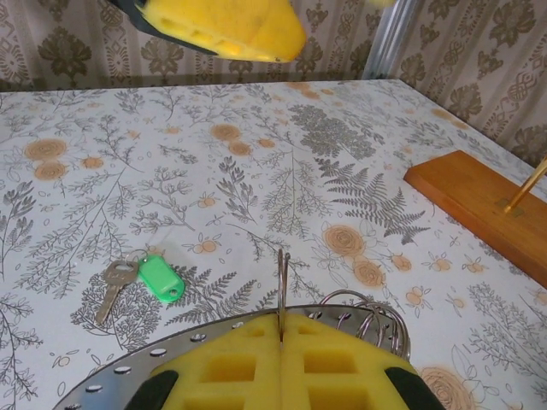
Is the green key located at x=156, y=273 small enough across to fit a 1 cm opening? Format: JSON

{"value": false}

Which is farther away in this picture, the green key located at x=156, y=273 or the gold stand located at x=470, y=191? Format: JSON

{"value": "gold stand"}

